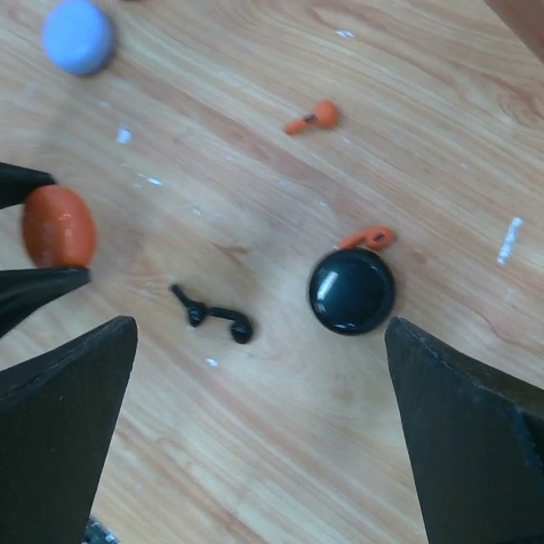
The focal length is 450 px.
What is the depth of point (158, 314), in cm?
29.2
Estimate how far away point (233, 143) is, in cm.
28.5
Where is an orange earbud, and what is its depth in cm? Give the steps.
Location: (324, 117)
Edges: (288, 133), (336, 109)
Size in the image = sqrt((336 - 288)^2 + (133 - 109)^2) = 54 px
Real size ≈ 3.2 cm
Depth = focal length * real size / size in the image = 450 * 3.2 / 54 = 26.7 cm
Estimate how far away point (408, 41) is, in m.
0.260
